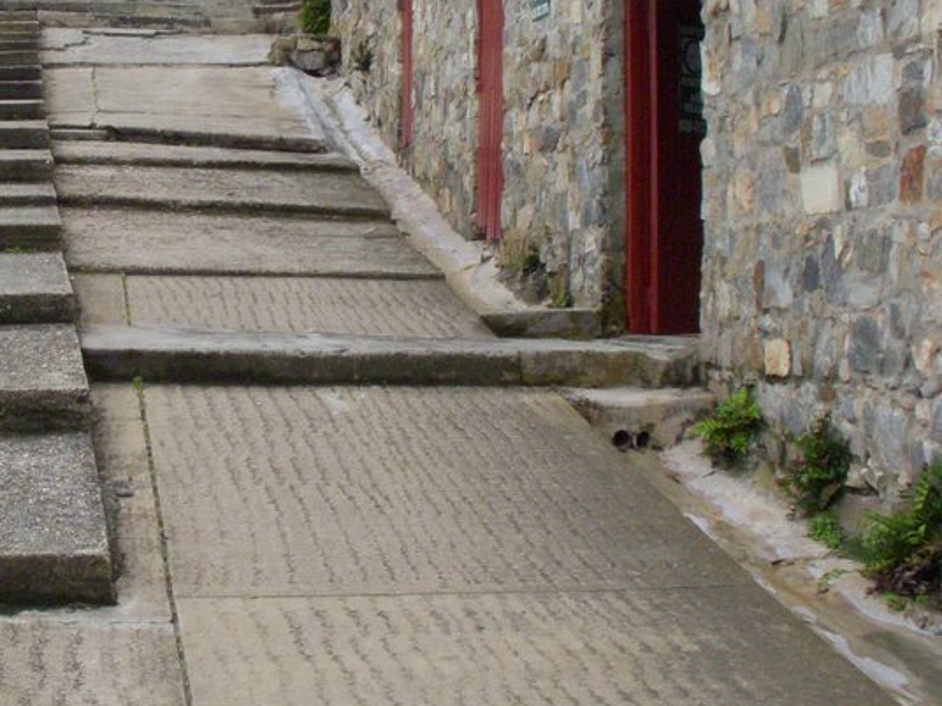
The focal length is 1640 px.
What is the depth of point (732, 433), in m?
5.480
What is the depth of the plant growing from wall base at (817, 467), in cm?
493.8
